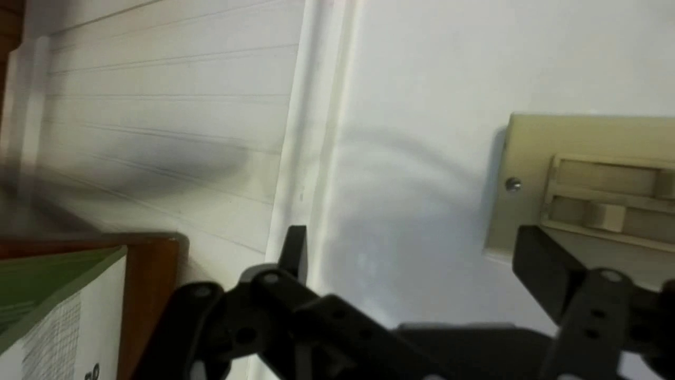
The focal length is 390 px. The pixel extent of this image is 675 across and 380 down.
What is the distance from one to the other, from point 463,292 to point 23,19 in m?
1.088

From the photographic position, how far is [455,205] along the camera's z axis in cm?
24.3

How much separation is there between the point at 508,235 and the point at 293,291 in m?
0.118

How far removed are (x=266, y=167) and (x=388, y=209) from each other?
0.414 ft

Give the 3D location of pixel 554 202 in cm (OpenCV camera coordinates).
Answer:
(9.4, 0.4, 17.0)

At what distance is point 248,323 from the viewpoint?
113 millimetres

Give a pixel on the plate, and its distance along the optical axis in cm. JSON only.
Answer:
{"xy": [527, 153], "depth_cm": 18.0}

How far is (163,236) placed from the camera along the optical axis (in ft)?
1.304

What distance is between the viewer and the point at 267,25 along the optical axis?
0.349 meters

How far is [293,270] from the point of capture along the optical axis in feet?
0.410

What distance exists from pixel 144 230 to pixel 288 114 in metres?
0.272

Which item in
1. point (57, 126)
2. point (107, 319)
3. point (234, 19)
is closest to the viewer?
point (107, 319)

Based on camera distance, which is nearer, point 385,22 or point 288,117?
point 385,22

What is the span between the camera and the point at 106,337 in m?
0.311

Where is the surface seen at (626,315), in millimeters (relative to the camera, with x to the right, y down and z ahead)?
(68, 29, 91)

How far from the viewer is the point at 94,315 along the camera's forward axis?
11.15 inches

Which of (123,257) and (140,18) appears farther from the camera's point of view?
(140,18)

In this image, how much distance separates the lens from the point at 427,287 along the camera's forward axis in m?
0.252

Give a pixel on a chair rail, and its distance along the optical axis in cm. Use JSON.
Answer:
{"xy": [306, 132], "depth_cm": 31.0}
